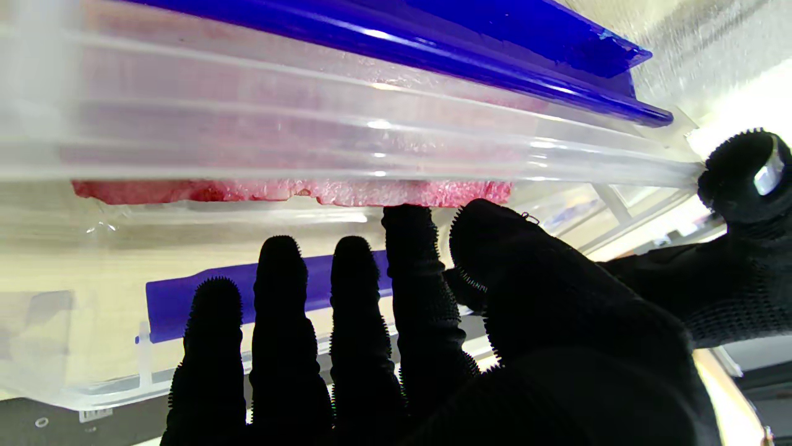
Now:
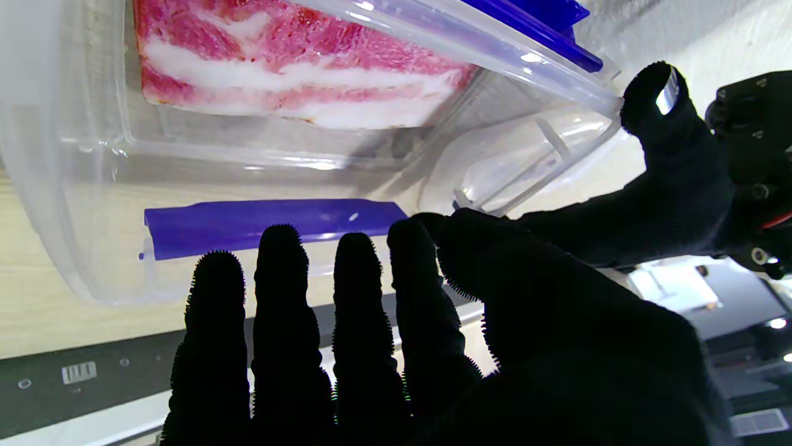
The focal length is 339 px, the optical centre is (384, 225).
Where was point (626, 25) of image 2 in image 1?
[686, 59]
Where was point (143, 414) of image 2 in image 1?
out of view
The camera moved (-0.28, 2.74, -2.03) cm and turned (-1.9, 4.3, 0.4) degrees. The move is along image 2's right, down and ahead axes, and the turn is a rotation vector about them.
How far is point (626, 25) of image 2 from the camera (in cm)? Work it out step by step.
In image 1: (686, 59)
Lens distortion: small
Without the rotation = (686, 59) rotated by (1.9, -4.3, -0.4) degrees = (646, 54)
Shift in y = 54 − 25 = 29 px
Pixels from centre = 54 − 225 = -171 px
Depth = (focal length × move down − pixels from centre × move ahead) / shift = (339 × 2.74 − (-171) × (-2.03)) / 29 = (928.86 − 347.13) / 29 = 581.73 / 29 = 20.1 cm
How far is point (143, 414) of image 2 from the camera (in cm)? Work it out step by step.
In image 1: out of view, so can't triangulate
Estimated depth ≈ 34.8 cm
